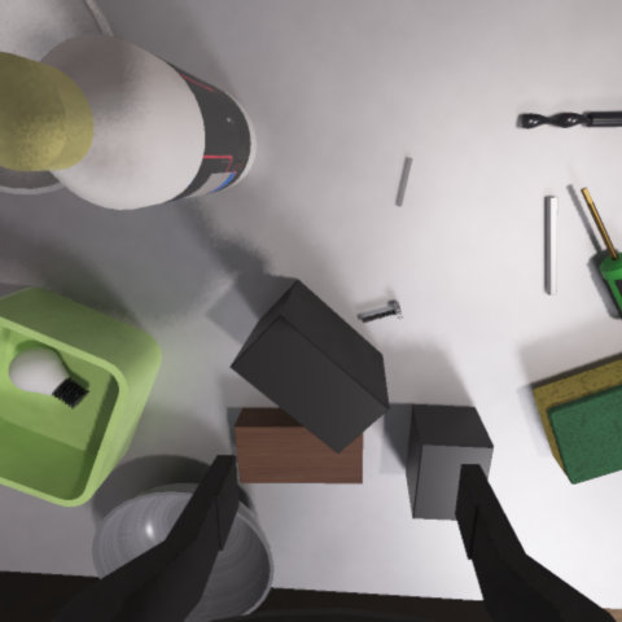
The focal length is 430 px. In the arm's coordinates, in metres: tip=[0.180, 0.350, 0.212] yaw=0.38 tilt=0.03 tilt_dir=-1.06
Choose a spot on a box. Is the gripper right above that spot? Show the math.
Box: pixel (315, 368)
Spot straight below the gripper: (353, 288)
Gap right in the image: about -0.020 m
Gap up in the image: about -0.025 m
Image right, in the arm's axes = (cos(yaw), sin(yaw)) = (cos(0.38), sin(0.38)) = (0.929, 0.371)
Image up, in the arm's axes = (-sin(yaw), cos(yaw)) = (-0.371, 0.929)
Move = gap right * image right + gap up * image up = -0.020 * (0.929, 0.371) + (-0.025) * (-0.371, 0.929) = (-0.009, -0.031) m
New position = tip + move = (0.180, 0.350) + (-0.009, -0.031) = (0.171, 0.319) m
Length of the move = sqrt((-0.009)^2 + (-0.031)^2) = 0.032 m
Lined up (within 0.02 m)? 0.032 >= 0.02, so no
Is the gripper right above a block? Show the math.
Block: pixel (442, 456)
Spot straight below the gripper: (353, 288)
Gap right in the image: about 0.064 m
Gap up in the image: about -0.100 m
Image right, in the arm's axes = (cos(yaw), sin(yaw)) = (cos(0.38), sin(0.38)) = (0.929, 0.371)
Image up, in the arm's axes = (-sin(yaw), cos(yaw)) = (-0.371, 0.929)
Move = gap right * image right + gap up * image up = 0.064 * (0.929, 0.371) + (-0.100) * (-0.371, 0.929) = (0.097, -0.069) m
New position = tip + move = (0.180, 0.350) + (0.097, -0.069) = (0.277, 0.281) m
Length of the move = sqrt(0.097^2 + (-0.069)^2) = 0.119 m
Lined up (within 0.02 m)? 0.119 >= 0.02, so no
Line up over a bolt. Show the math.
Bolt: pixel (380, 315)
Spot straight below the gripper: (353, 288)
Gap right in the image: about 0.019 m
Gap up in the image: about -0.017 m
Image right, in the arm's axes = (cos(yaw), sin(yaw)) = (cos(0.38), sin(0.38)) = (0.929, 0.371)
Image up, in the arm's axes = (-sin(yaw), cos(yaw)) = (-0.371, 0.929)
Move = gap right * image right + gap up * image up = 0.019 * (0.929, 0.371) + (-0.017) * (-0.371, 0.929) = (0.024, -0.009) m
New position = tip + move = (0.180, 0.350) + (0.024, -0.009) = (0.204, 0.341) m
Length of the move = sqrt(0.024^2 + (-0.009)^2) = 0.026 m
Lined up to begin with (within 0.02 m)? 0.026 >= 0.02, so no
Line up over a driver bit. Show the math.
Driver bit: pixel (404, 182)
Spot straight below the gripper: (353, 288)
Gap right in the image: about 0.030 m
Gap up in the image: about 0.072 m
Image right, in the arm's axes = (cos(yaw), sin(yaw)) = (cos(0.38), sin(0.38)) = (0.929, 0.371)
Image up, in the arm's axes = (-sin(yaw), cos(yaw)) = (-0.371, 0.929)
Move = gap right * image right + gap up * image up = 0.030 * (0.929, 0.371) + 0.072 * (-0.371, 0.929) = (0.001, 0.078) m
New position = tip + move = (0.180, 0.350) + (0.001, 0.078) = (0.181, 0.428) m
Length of the move = sqrt(0.001^2 + 0.078^2) = 0.078 m
Lined up to begin with (within 0.02 m)? 0.078 >= 0.02, so no
